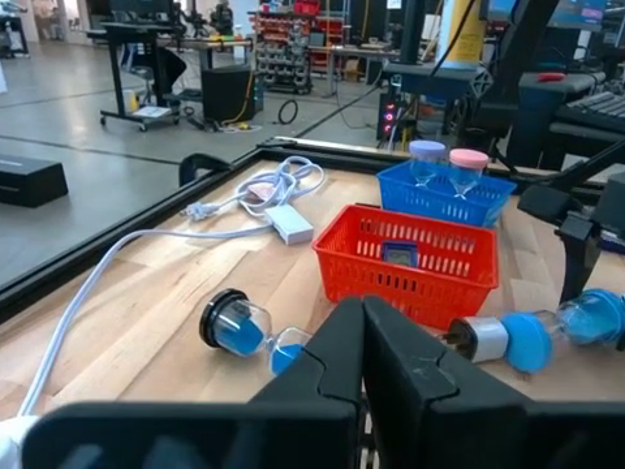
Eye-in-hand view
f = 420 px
1. If the goal is to get the blue disc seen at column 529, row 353 nearer the photo's vertical midline, should I tap its left or right side?
right
2. Say the blue disc is blown leftward. Does it drift toward the middle or the edge of the image?
the middle
